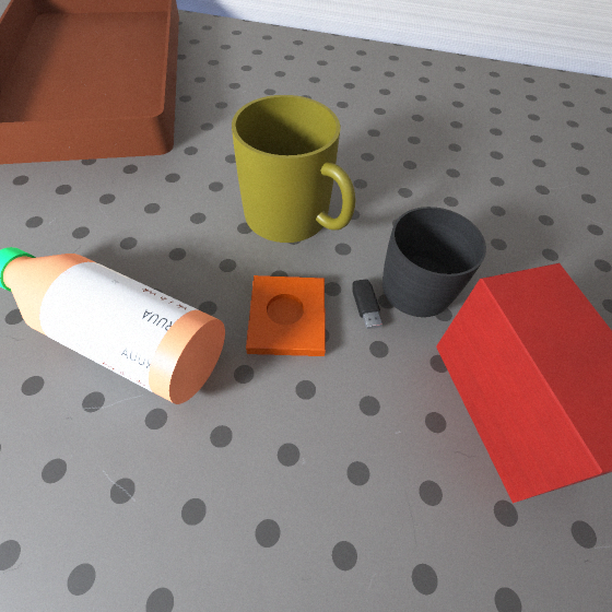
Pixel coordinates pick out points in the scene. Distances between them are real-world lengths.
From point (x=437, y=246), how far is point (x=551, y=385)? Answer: 16.1 cm
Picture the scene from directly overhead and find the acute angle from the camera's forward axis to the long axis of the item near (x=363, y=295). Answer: 14°
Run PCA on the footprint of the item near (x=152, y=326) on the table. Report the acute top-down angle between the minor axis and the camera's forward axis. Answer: 26°
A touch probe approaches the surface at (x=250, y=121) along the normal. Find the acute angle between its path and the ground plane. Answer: 0°
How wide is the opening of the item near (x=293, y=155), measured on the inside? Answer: 7.6 cm
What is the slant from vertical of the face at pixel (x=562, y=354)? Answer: 90°
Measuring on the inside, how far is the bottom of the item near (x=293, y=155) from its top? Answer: 8.3 cm
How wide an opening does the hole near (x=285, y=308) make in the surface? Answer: 2.8 cm
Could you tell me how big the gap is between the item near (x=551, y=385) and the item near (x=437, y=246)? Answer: 2.2 cm
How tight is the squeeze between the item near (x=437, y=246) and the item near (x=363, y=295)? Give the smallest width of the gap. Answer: 1.0 cm
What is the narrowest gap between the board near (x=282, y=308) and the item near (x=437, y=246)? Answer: 4.7 cm
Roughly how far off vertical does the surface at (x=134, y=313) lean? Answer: 89°
